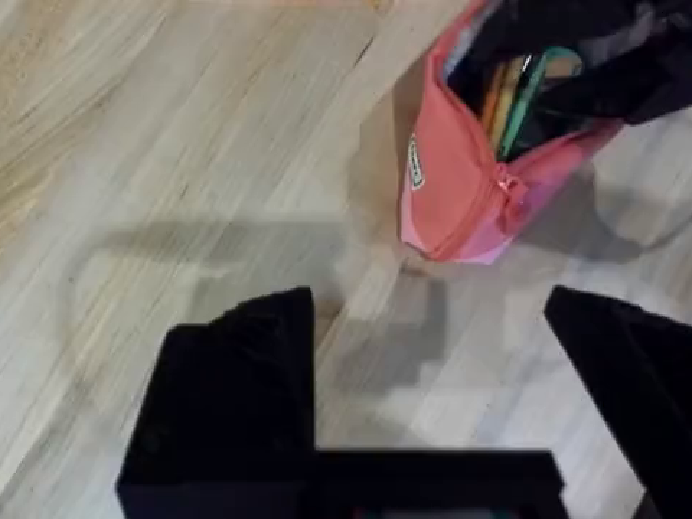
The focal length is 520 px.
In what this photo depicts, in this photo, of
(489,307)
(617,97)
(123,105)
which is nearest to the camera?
(617,97)

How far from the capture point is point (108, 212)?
37.1cm

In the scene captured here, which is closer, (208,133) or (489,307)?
(208,133)

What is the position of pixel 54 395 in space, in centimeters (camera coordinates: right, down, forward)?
(-20.6, 9.6, 35.8)

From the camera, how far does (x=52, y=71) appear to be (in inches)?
14.52

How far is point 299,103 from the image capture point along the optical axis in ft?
1.316

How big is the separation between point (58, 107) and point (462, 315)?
1.112 ft

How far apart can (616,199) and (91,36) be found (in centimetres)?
42.9

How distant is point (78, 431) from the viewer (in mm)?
359

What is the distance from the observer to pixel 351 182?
405mm

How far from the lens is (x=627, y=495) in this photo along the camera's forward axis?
0.433 m

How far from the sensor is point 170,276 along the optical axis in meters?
0.377

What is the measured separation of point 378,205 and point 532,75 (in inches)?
5.83

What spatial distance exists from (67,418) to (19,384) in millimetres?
41

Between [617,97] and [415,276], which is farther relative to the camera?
[415,276]

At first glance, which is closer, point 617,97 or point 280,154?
point 617,97

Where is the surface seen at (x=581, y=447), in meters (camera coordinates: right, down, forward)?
(0.187, 0.150, 0.429)

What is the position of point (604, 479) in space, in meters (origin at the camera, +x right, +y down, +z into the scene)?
(0.205, 0.175, 0.431)

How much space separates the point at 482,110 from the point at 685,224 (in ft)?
0.684

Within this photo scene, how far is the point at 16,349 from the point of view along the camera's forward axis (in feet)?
1.163

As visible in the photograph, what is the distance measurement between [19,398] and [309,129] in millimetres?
286

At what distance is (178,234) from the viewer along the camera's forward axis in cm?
37.9

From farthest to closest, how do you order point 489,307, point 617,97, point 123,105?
point 489,307, point 123,105, point 617,97
